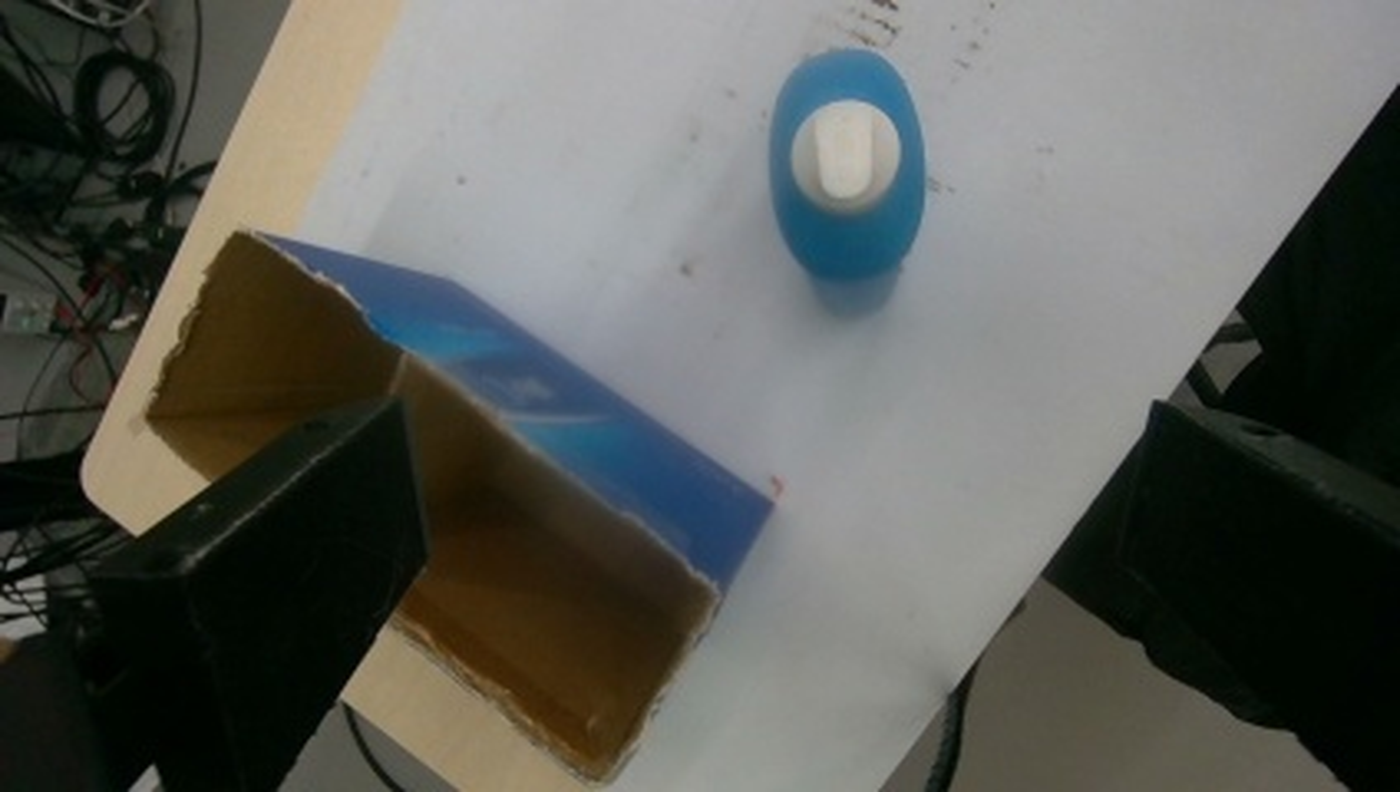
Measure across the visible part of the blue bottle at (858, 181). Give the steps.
Physical size ≈ 4.9 cm
Endpoints: (770, 181), (922, 181)
Apparent size = 922 - 770 = 152 px
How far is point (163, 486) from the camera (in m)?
0.530
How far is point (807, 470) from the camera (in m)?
0.412
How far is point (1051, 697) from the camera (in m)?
1.088
